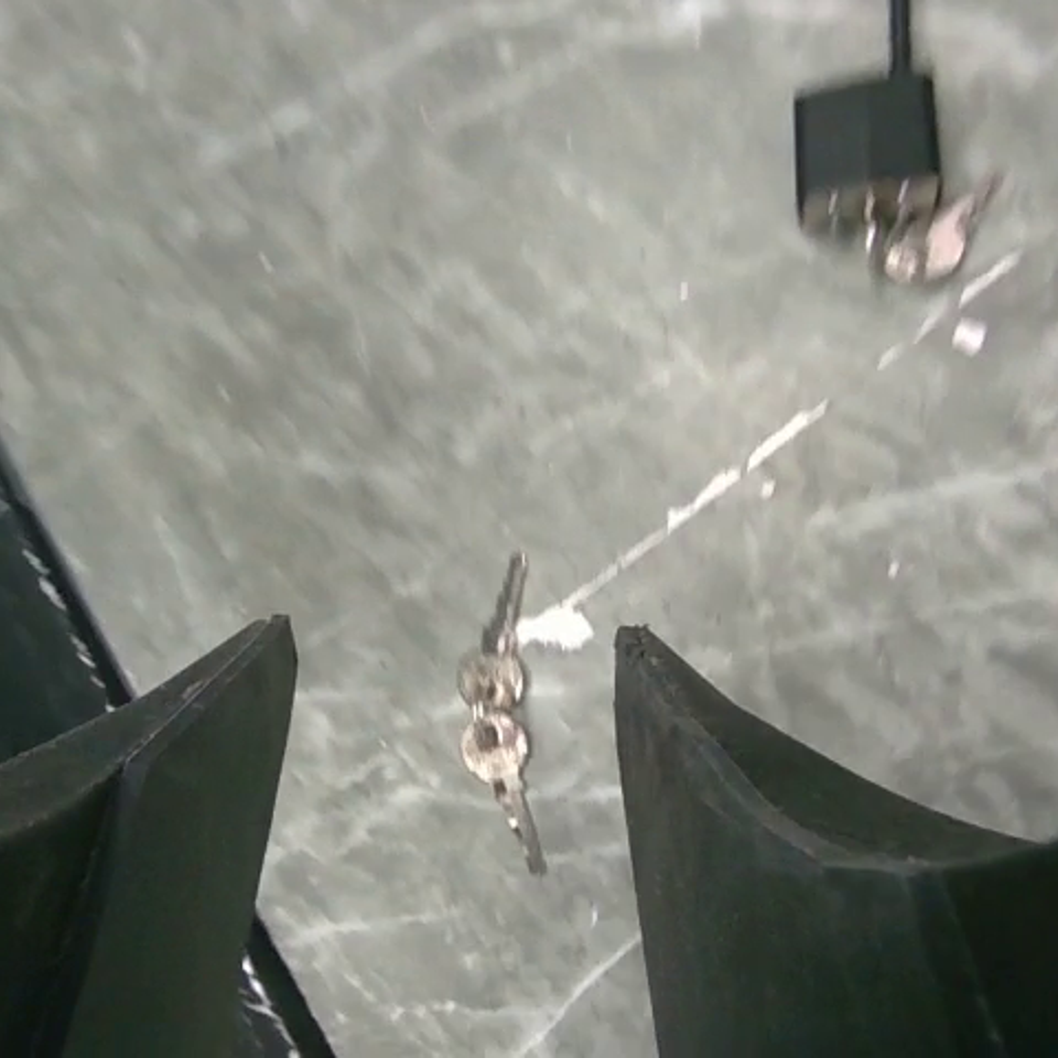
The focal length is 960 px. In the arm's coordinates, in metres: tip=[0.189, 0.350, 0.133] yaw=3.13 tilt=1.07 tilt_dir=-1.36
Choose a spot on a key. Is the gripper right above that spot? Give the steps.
Key: at (497, 748)
Going straight down, the gripper lands at: (625, 659)
Gap right in the picture ≈ -0.037 m
Gap up in the picture ≈ -0.024 m
Picture right, in the arm's axes = (cos(yaw), sin(yaw)) = (cos(3.13), sin(3.13)) = (-1.000, 0.012)
Picture up, in the arm's axes = (-sin(yaw), cos(yaw)) = (-0.012, -1.000)
Move = gap right × picture right + gap up × picture up = -0.037 × (-1.000, 0.012) + (-0.024) × (-0.012, -1.000) = (0.037, 0.024) m
Goal = tip + move = (0.189, 0.350) + (0.037, 0.024) = (0.226, 0.374) m
Length of the move = √(0.037² + 0.024²) = 0.044 m
Lined up (within 0.02 m)? 0.044 ≥ 0.02, so no
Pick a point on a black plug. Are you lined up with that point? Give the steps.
Black plug: at (867, 131)
Going straight down, the gripper lands at: (625, 659)
Gap right in the picture ≈ 0.068 m
Gap up in the picture ≈ 0.126 m
Picture right, in the arm's axes = (cos(yaw), sin(yaw)) = (cos(3.13), sin(3.13)) = (-1.000, 0.012)
Picture up, in the arm's axes = (-sin(yaw), cos(yaw)) = (-0.012, -1.000)
Move = gap right × picture right + gap up × picture up = 0.068 × (-1.000, 0.012) + 0.126 × (-0.012, -1.000) = (-0.070, -0.125) m
Goal = tip + move = (0.189, 0.350) + (-0.070, -0.125) = (0.119, 0.225) m
Length of the move = √((-0.070)² + (-0.125)²) = 0.143 m
Lined up (within 0.02 m)? 0.143 ≥ 0.02, so no
